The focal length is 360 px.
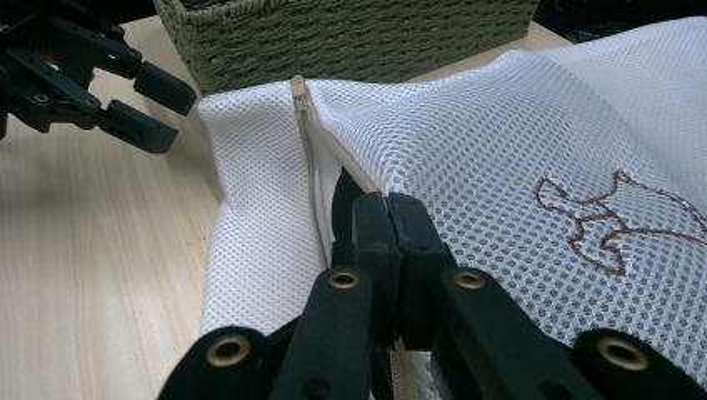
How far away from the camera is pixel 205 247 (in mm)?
265

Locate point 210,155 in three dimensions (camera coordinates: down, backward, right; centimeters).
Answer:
(-3.9, -32.1, -12.6)

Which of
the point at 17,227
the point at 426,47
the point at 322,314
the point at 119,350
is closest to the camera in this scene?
the point at 322,314

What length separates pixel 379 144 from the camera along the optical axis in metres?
0.16

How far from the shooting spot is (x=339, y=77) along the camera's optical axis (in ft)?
1.08

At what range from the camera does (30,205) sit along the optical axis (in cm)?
28.8

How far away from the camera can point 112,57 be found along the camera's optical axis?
0.795ft

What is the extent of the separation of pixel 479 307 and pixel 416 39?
334 mm

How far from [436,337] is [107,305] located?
247mm

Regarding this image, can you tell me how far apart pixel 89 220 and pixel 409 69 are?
31.6 centimetres

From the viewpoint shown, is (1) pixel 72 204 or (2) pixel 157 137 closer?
(2) pixel 157 137

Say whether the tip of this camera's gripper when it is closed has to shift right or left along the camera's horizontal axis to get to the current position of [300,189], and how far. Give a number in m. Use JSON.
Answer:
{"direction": "left", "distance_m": 0.045}

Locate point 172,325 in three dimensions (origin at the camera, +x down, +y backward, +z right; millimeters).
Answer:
(81, -231, -116)

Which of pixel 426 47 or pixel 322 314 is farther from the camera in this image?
pixel 426 47

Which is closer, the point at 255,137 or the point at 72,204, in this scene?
the point at 255,137

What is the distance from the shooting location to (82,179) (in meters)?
0.31

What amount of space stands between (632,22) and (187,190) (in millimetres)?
1948

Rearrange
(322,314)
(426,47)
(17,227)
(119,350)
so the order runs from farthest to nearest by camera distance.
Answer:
(426,47), (17,227), (119,350), (322,314)

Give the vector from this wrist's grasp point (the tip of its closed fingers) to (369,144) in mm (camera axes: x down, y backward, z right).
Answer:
(-31, -49, -2)

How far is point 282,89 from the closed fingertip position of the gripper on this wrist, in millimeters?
153

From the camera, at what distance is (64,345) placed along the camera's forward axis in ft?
0.73

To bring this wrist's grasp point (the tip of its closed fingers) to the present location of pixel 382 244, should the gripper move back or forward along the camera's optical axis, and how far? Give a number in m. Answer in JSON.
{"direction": "back", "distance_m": 0.031}

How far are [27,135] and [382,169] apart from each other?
375mm

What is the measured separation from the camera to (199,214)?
11.17 inches

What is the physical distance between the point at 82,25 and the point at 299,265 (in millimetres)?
213

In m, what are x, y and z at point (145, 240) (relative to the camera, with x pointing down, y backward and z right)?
(0.031, -0.269, -0.155)

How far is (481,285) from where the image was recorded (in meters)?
0.07
